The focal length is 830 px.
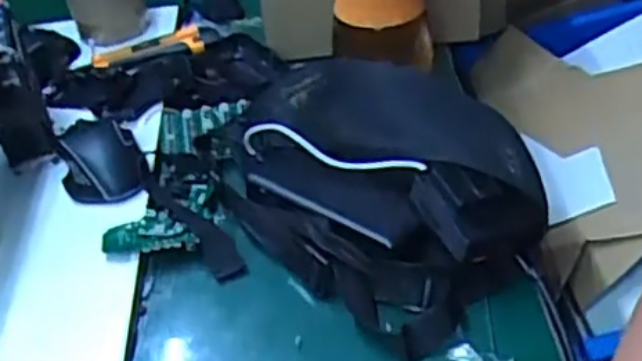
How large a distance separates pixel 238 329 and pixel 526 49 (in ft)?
1.63

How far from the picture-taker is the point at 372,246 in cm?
60.5

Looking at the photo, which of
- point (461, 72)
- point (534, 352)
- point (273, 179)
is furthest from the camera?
point (461, 72)

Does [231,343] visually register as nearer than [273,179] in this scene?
Yes

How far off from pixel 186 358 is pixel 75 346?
0.09 m

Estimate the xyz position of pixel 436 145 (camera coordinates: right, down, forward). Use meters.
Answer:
(0.085, -0.026, 0.616)

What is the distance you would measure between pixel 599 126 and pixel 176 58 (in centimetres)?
46.2

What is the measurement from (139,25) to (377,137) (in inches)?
15.52

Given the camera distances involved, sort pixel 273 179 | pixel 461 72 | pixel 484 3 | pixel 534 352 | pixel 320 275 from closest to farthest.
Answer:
pixel 534 352 → pixel 320 275 → pixel 273 179 → pixel 461 72 → pixel 484 3

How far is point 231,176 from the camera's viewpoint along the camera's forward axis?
27.53 inches

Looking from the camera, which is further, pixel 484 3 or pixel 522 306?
pixel 484 3

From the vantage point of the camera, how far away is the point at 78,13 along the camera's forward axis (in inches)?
36.23

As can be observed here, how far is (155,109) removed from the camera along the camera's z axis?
80.3 cm

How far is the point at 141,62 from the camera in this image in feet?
2.84

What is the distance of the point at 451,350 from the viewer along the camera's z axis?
564 millimetres

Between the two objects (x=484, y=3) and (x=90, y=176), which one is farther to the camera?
(x=484, y=3)

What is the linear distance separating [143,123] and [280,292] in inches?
10.18

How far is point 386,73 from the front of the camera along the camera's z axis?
66.6 cm

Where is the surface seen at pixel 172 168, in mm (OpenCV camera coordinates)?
(-130, -11, 724)

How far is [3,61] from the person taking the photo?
0.69 metres

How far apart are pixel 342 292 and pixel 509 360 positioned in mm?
127

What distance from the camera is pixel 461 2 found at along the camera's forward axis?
971 millimetres

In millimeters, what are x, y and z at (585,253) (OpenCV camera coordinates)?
(238, 66, 755)
